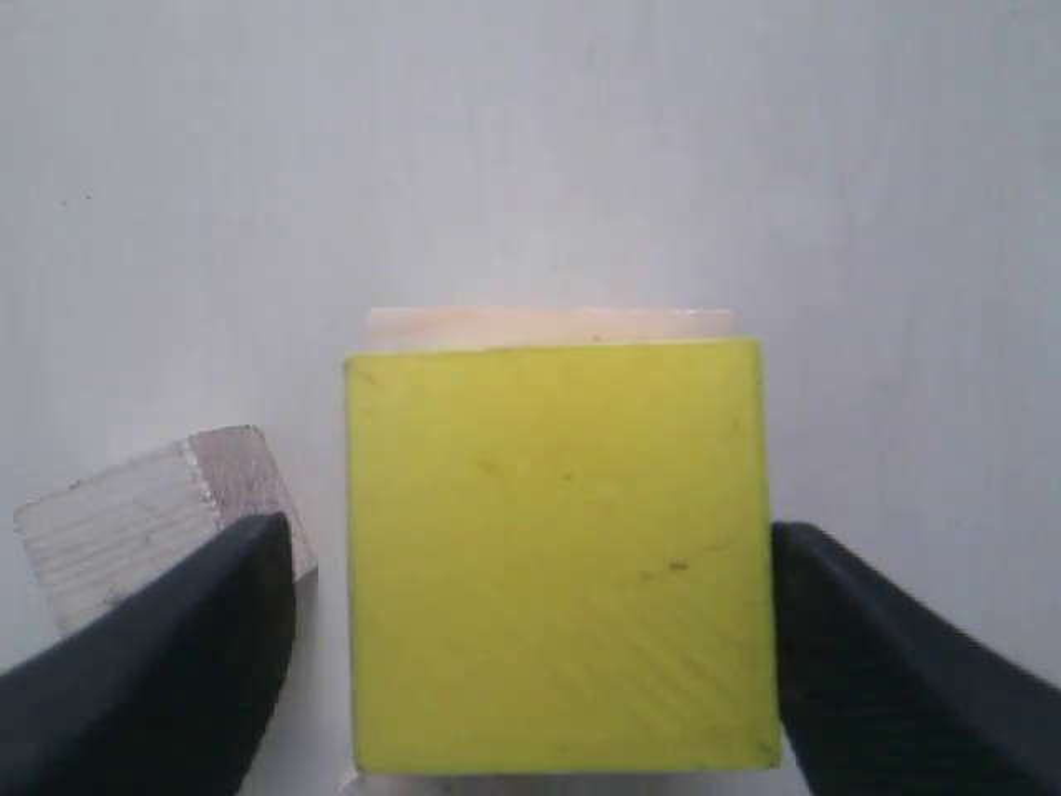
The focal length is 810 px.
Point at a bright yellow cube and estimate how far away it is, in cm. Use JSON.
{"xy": [561, 558], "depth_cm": 11.2}
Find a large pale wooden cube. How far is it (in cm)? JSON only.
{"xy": [547, 324], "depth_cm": 17.7}
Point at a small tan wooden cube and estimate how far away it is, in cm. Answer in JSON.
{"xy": [140, 523], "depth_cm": 20.7}
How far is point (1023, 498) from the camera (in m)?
0.247
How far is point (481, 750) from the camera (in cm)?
11.2
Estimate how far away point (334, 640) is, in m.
0.254
